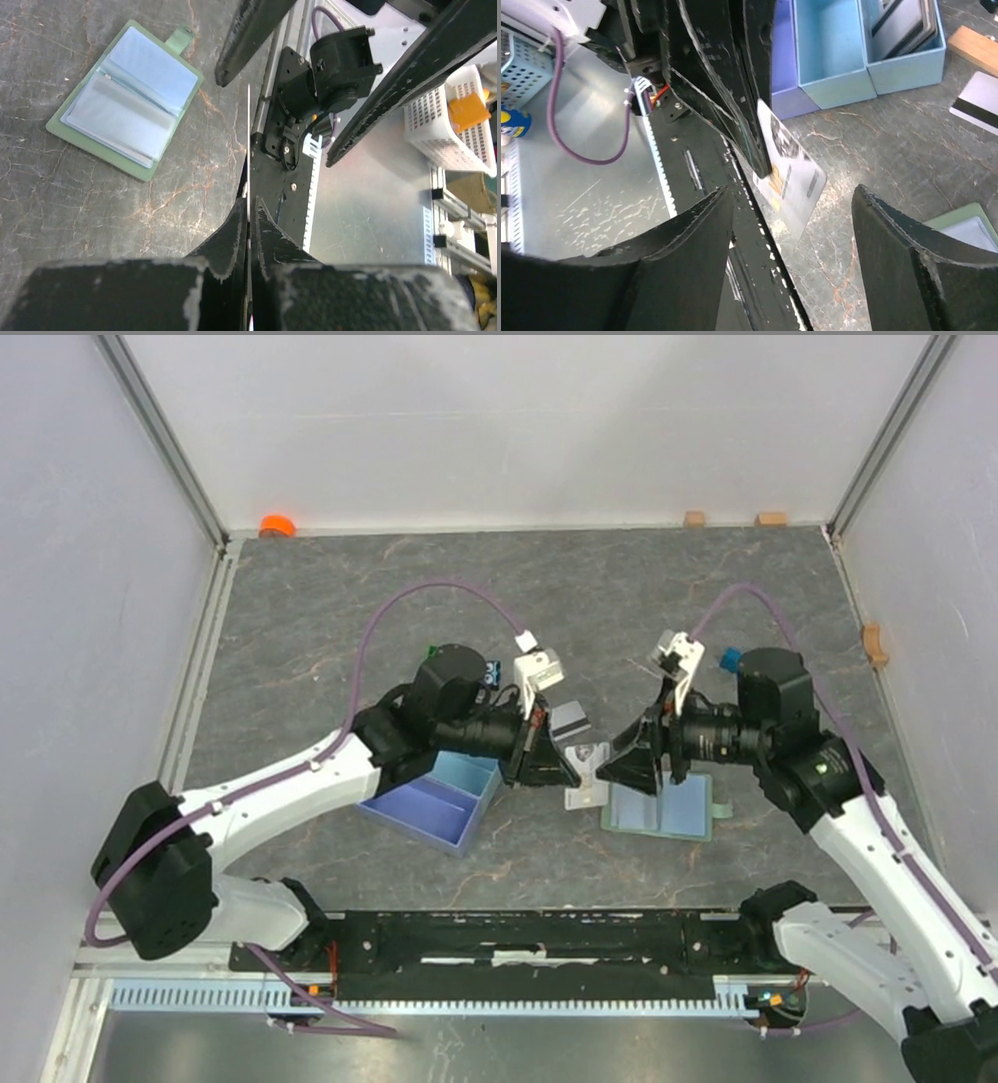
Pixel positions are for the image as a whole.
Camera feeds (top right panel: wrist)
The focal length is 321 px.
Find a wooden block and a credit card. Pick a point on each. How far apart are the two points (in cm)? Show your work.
Wooden block: pixel (987, 52), depth ≈ 32.9 cm
Credit card: pixel (790, 176), depth ≈ 16.8 cm
Offset across the image ≈ 23.3 cm
Depth offset = 32.9 - 16.8 = 16.1 cm
Total distance = √(offset across the image² + depth offset²) = √(23.3² + 16.1²) = 28.3 cm
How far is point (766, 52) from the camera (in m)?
0.160
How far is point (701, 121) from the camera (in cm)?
48.9
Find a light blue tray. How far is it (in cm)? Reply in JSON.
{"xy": [831, 42], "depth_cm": 42.7}
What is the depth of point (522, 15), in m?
0.640
